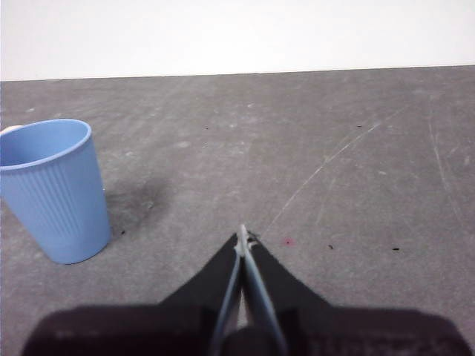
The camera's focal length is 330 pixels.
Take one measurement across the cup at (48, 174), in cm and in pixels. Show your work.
True size: about 12.4 cm
Edges: (38, 122), (66, 263)
Size in pixels = sqrt((66 - 38)^2 + (263 - 122)^2) = 144 px
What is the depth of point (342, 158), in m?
0.41
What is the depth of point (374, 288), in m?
0.25
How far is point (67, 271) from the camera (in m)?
0.29
